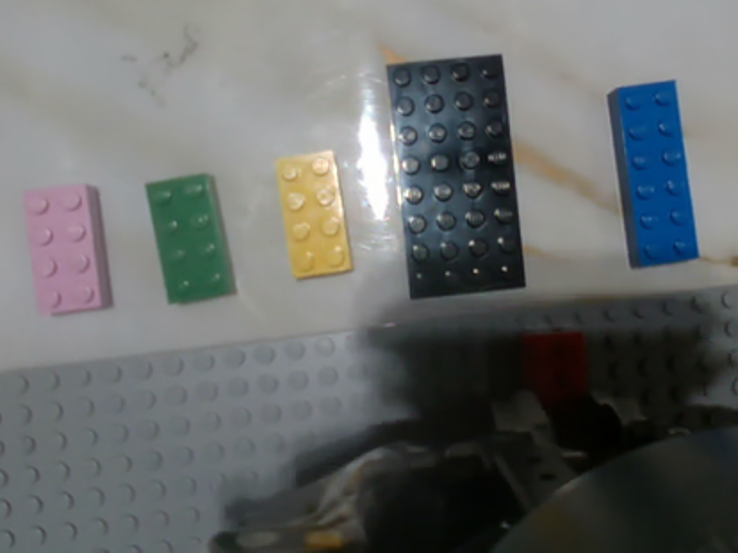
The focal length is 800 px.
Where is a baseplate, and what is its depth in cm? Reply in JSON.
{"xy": [95, 455], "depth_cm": 21.4}
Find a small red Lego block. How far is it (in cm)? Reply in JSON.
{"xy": [555, 357], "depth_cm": 21.8}
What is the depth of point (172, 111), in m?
0.218
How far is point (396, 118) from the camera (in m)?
0.218
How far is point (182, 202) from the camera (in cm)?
20.9
